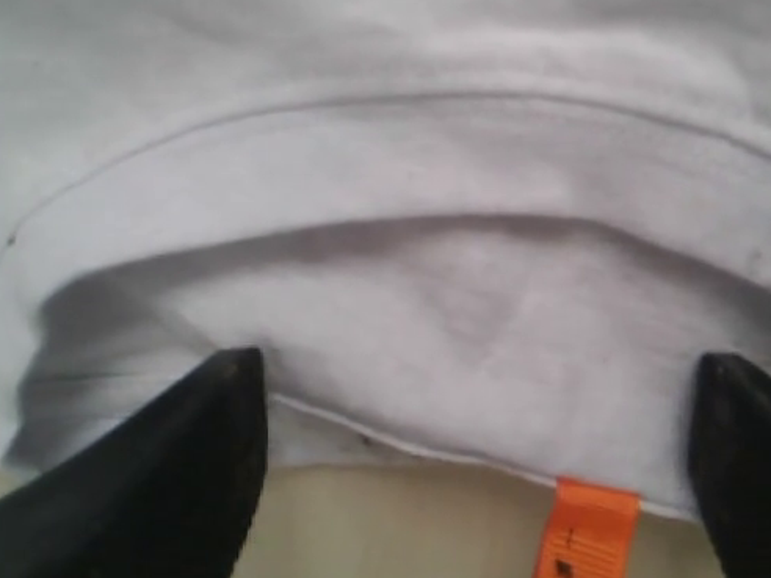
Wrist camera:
[request] Looking at the wrist camera feed, what's the up/down separation between the orange tag located at (583, 550) and the gripper's pointing line?
[reply] 1.6 centimetres down
[request] Does the orange tag located at (583, 550) lie left or right of the jaws?
[reply] right
[request] From where this photo was taken, how far away is the orange tag located at (583, 550)?
[reply] approx. 11.4 centimetres
